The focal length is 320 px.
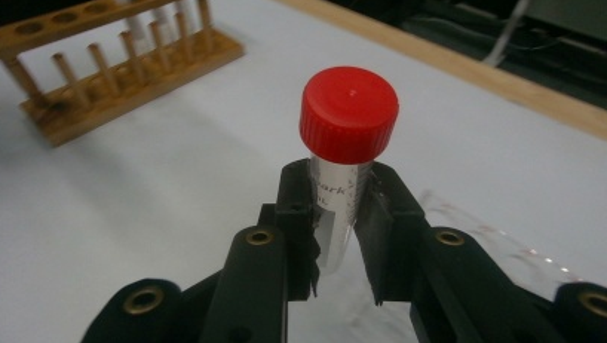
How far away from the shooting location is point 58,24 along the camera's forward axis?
0.954 ft

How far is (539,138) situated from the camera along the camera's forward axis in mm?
343

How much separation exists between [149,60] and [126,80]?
1.67 inches

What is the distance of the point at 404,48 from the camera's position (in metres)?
0.487

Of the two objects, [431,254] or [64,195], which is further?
[64,195]

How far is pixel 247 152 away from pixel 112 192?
0.122 meters

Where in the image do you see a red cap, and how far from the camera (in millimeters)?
(349, 116), 55 millimeters

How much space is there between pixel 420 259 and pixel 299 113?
0.296 metres

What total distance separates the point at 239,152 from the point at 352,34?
0.272 meters

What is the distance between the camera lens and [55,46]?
1.375ft

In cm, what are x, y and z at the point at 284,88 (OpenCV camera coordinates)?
(-2.3, -9.8, 38.1)

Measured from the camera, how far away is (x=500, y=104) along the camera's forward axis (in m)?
0.377

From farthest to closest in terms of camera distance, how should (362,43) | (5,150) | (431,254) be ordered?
(362,43) > (5,150) > (431,254)

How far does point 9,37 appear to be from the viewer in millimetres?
272

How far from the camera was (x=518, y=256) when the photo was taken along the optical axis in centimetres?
25.5

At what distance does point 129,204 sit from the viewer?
271mm

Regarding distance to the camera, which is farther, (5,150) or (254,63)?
(254,63)

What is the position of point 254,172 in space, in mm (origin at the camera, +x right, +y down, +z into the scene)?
(-45, 1, 298)
